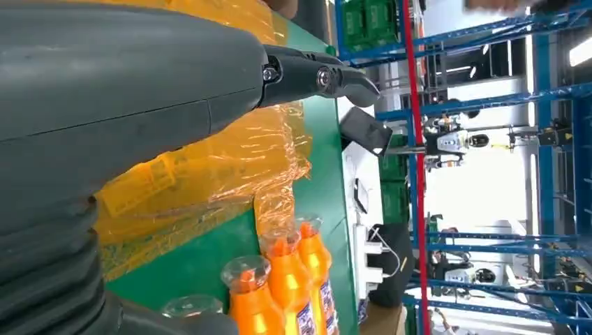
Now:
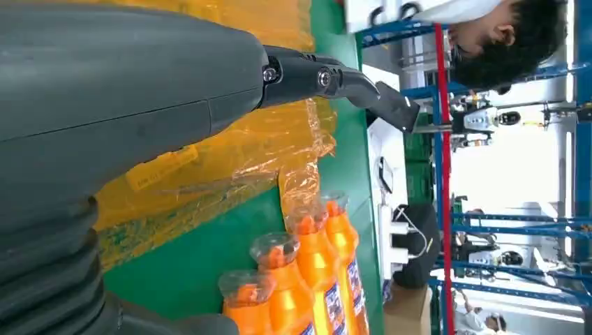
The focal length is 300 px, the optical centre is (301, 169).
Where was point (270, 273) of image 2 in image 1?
[241, 298]
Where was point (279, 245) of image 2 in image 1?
[250, 269]
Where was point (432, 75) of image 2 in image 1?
[407, 99]
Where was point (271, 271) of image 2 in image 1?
[243, 295]
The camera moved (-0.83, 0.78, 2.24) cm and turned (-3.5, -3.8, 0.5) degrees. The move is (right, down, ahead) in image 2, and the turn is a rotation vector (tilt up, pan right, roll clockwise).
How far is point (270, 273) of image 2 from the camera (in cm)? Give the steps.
Same point in image 1: (241, 298)
Lens distortion: small
Corrected for the turn = (241, 298) rotated by (3.5, 3.8, -0.5) degrees = (264, 276)
Parallax in x = 264 - 270 = -6 px, too small to triangulate
Estimated depth ~ 35.5 cm
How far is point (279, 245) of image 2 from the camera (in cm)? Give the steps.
Same point in image 1: (250, 269)
Lens distortion: small
Corrected for the turn = (250, 269) rotated by (3.5, 3.8, -0.5) degrees = (272, 249)
Parallax in x = 272 - 279 = -7 px, too small to triangulate
Estimated depth ~ 37.5 cm
